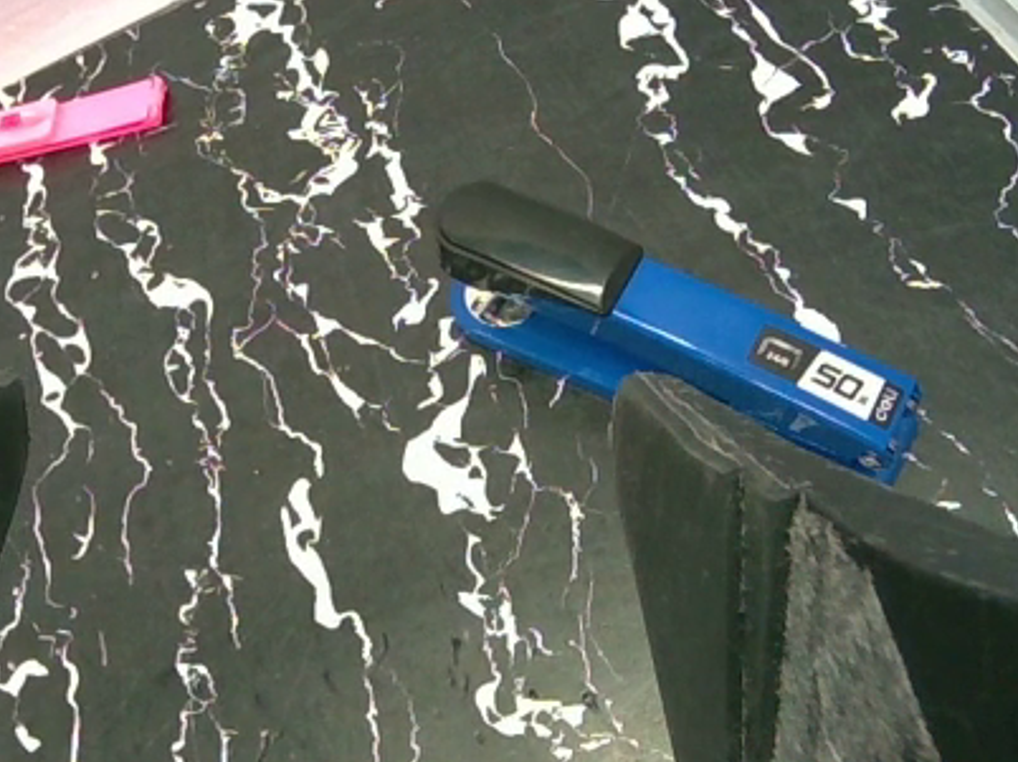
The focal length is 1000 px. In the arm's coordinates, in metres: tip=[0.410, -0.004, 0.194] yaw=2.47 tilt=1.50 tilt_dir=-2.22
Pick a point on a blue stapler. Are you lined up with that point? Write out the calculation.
Blue stapler: pixel (558, 292)
Going straight down, the gripper lands at: (538, 667)
Gap right in the image ≈ 0.027 m
Gap up in the image ≈ 0.092 m
Image right, in the arm's axes = (cos(yaw), sin(yaw)) = (cos(2.47), sin(2.47)) = (-0.783, 0.622)
Image up, in the arm's axes = (-sin(yaw), cos(yaw)) = (-0.622, -0.783)
Move = gap right * image right + gap up * image up = 0.027 * (-0.783, 0.622) + 0.092 * (-0.622, -0.783) = (-0.078, -0.055) m
Goal = tip + move = (0.410, -0.004) + (-0.078, -0.055) = (0.332, -0.059) m
Distance to move = sqrt((-0.078)^2 + (-0.055)^2) = 0.095 m
Lined up (within 0.02 m)? 0.095 >= 0.02, so no
